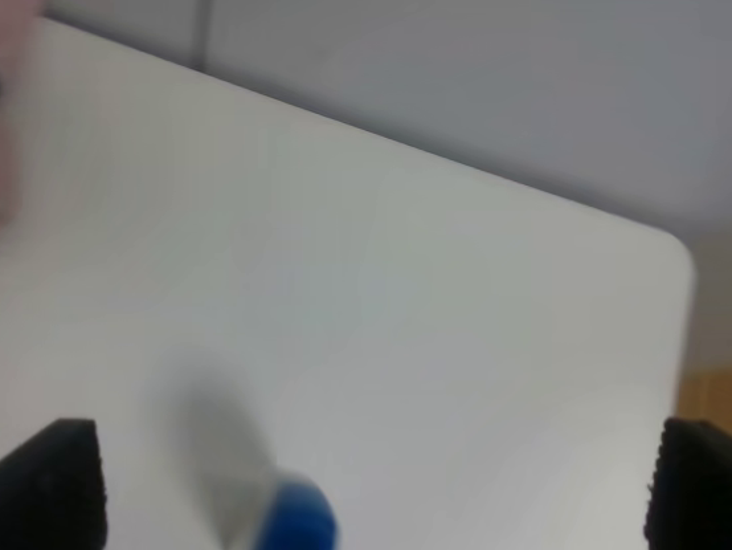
(1) For this image, determine the depth of the shampoo bottle at <293, 537>. A rough figure will do.
Solution: 33cm.
(2) How far does the spot at pixel <490, 492> lie from the point of view of this shot? A rough figure will do.
Solution: 52cm.
(3) What is the depth value of the spot at pixel <221, 98>? A rough figure will do.
Solution: 54cm.
(4) How far is the shampoo bottle at <293, 537> away from the spot at pixel <77, 261>? A rough figure will do.
Solution: 24cm.
